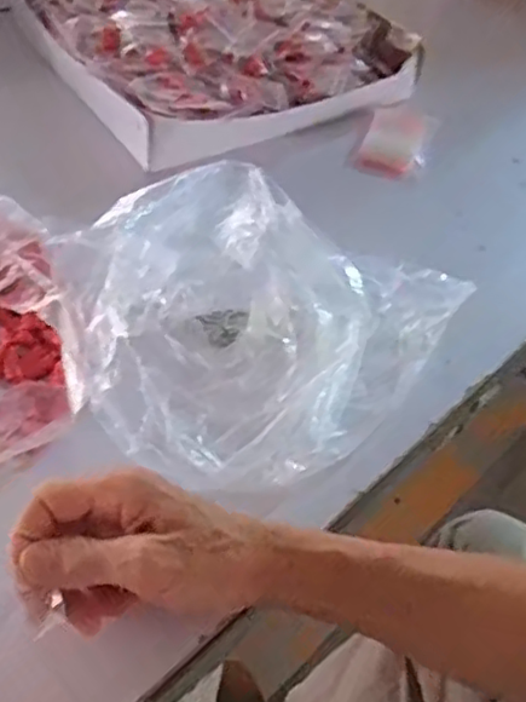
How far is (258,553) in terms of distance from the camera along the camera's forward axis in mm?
365

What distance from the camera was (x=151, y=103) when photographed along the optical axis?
661 millimetres

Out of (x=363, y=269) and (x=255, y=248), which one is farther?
(x=363, y=269)

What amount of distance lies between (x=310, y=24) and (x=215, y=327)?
16.24 inches

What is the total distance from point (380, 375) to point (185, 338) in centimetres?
14.4

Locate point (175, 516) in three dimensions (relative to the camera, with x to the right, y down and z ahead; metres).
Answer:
(-0.043, 0.081, 0.362)

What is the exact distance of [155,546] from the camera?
1.142ft

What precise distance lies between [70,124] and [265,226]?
0.54 meters

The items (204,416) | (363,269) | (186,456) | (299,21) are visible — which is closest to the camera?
(186,456)

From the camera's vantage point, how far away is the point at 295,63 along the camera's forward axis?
28.80 inches

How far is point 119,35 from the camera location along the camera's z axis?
736 mm

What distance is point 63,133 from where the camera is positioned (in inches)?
38.31

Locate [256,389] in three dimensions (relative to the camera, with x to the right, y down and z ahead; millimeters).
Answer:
(-4, 25, 492)

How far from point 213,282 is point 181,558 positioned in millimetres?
249

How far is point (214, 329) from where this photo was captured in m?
0.55

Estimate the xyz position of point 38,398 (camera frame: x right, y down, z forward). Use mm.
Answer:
(-149, 32, 484)

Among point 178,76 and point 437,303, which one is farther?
point 178,76

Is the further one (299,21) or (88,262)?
(299,21)

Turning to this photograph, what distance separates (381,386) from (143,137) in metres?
0.34

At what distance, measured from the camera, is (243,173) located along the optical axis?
565mm

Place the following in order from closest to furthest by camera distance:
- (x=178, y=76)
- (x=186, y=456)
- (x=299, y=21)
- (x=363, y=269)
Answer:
(x=186, y=456), (x=363, y=269), (x=178, y=76), (x=299, y=21)

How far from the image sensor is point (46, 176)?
98.8 centimetres

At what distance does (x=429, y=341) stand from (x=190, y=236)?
201 mm
